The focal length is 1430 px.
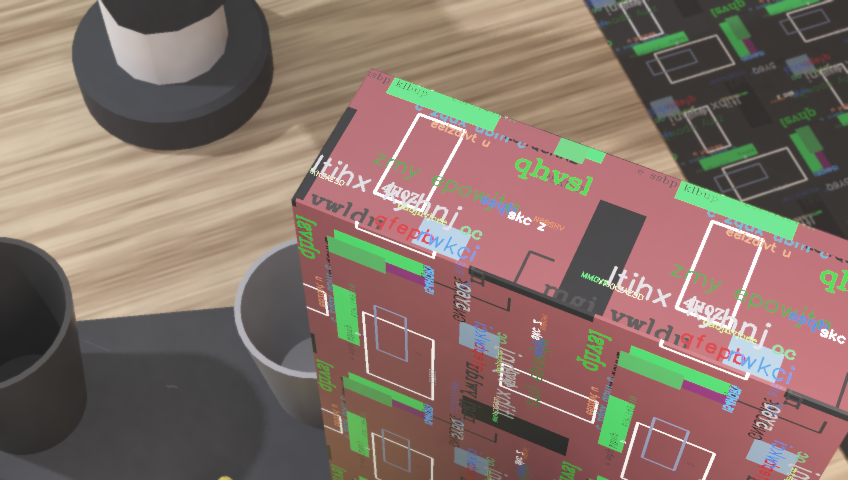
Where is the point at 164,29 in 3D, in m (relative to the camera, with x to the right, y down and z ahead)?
(-0.137, -0.111, 0.756)

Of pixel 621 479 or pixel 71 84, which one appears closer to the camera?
pixel 621 479

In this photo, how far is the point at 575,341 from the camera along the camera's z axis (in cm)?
44.8

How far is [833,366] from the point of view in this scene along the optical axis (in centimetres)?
42.1

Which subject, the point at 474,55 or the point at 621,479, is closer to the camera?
the point at 621,479

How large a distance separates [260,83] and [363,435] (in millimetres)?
311

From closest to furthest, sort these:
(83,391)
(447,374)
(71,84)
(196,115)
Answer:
(447,374), (83,391), (196,115), (71,84)

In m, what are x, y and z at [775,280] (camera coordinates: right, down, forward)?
(0.107, 0.012, 0.436)

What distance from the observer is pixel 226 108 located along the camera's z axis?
82.0 centimetres

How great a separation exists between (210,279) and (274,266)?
3.66 inches

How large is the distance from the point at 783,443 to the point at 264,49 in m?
0.48

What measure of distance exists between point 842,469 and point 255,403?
30.4 centimetres

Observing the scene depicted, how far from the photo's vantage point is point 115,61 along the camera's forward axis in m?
0.83

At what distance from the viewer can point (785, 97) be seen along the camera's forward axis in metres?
1.64

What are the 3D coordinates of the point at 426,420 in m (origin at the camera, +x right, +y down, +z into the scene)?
(0.001, 0.069, 0.547)

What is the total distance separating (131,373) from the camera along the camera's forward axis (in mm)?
759

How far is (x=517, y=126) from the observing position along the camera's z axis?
467 mm

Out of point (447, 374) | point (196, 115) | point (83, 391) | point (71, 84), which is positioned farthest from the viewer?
point (71, 84)

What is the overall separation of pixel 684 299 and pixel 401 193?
0.308ft

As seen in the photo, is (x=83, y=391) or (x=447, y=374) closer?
(x=447, y=374)

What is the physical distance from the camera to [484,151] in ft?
1.52

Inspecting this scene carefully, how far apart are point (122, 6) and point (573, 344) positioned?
372mm

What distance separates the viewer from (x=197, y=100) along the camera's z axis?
814mm
